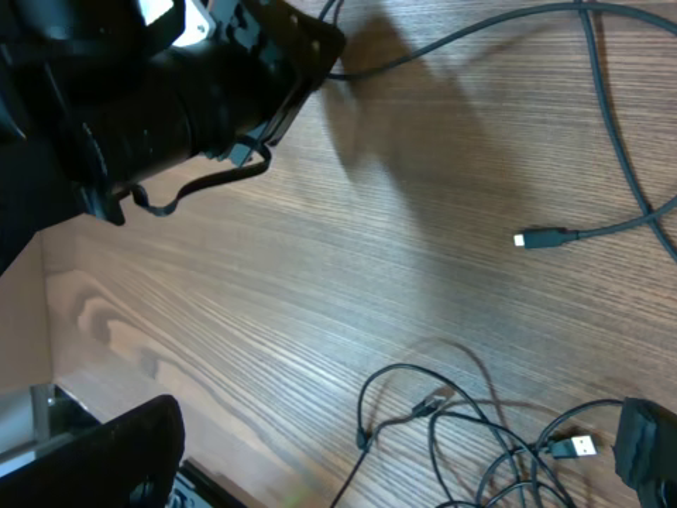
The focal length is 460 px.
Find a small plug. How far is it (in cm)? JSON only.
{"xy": [542, 237], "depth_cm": 28.8}
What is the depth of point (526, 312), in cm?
30.4
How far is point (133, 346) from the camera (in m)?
0.61
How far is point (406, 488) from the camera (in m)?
0.39
